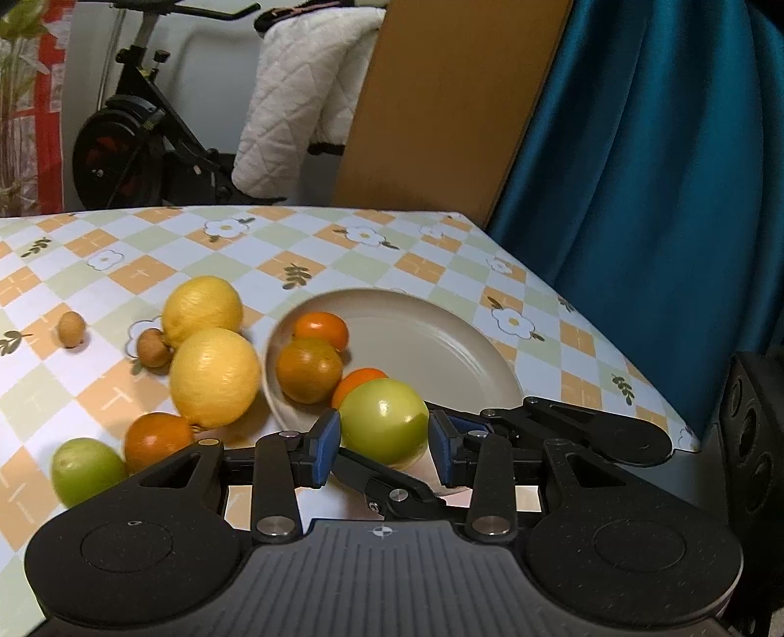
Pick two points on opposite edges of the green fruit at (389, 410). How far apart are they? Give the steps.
Physical span ≈ 3.6 cm
Edges: (367, 457), (403, 383)
Apparent span = √((403 - 367)² + (457 - 383)²) = 82 px
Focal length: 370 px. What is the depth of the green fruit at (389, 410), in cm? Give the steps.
Distance = focal length × physical span / apparent span = 370 × 3.6 / 82 = 16.2 cm
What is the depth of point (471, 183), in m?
0.657
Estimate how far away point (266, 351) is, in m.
0.237
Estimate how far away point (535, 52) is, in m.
0.475
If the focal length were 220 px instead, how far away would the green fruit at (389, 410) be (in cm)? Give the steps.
Distance = focal length × physical span / apparent span = 220 × 3.6 / 82 = 9.7 cm
